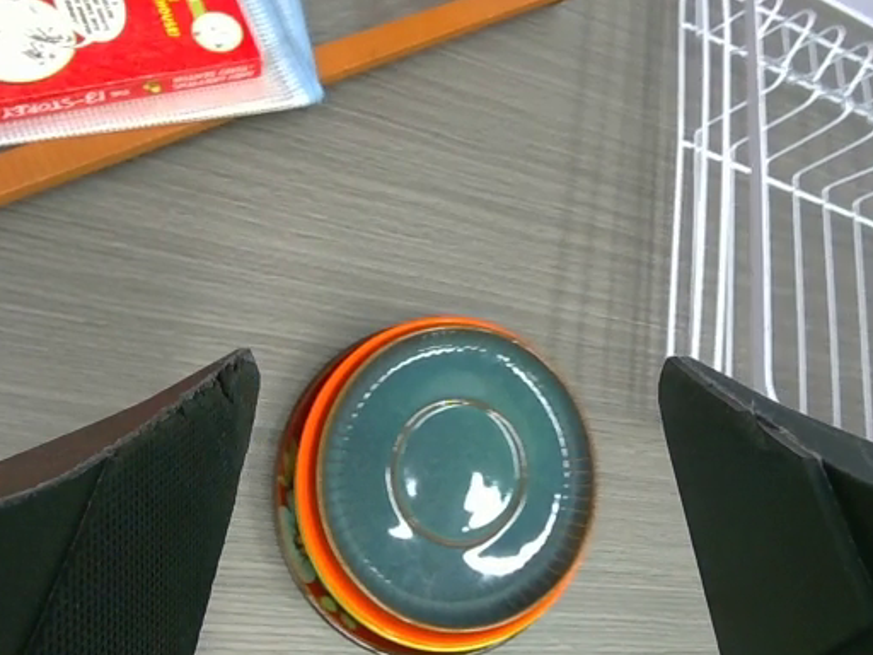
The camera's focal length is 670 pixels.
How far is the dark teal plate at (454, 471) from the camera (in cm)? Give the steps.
Physical size ≈ 13.6 cm
Opposite edges: (456, 328), (456, 630)
Size in the image = 630 - 328 = 302 px
Distance = focal length * physical size / size in the image = 670 * 13.6 / 302 = 30.2 cm
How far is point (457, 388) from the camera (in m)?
0.323
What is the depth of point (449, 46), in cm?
43.6
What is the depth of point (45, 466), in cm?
8.5
